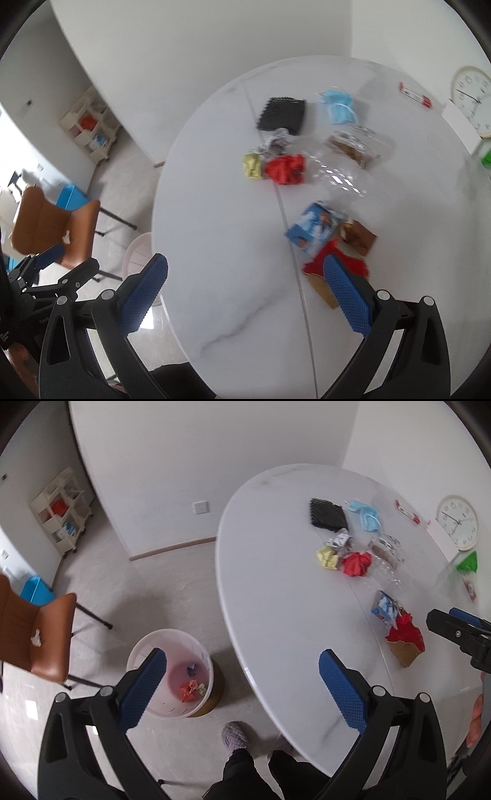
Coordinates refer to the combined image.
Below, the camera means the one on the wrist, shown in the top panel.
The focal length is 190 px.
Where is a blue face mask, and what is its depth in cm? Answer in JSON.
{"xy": [338, 106], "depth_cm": 36.9}
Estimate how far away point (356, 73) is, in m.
0.500
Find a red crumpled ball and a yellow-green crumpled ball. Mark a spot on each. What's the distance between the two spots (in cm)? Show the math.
Red crumpled ball: at (285, 169), depth ≈ 30.1 cm
Yellow-green crumpled ball: at (252, 165), depth ≈ 33.9 cm
Gap across the image ≈ 5.2 cm
Depth gap = 33.9 - 30.1 = 3.8 cm
Straight-line distance = √(gap across the image² + depth gap²) = √(5.2² + 3.8²) = 6.4 cm
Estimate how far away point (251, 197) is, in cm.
33.2
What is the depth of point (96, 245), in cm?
131.1
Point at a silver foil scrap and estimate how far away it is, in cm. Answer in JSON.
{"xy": [276, 143], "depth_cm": 31.6}
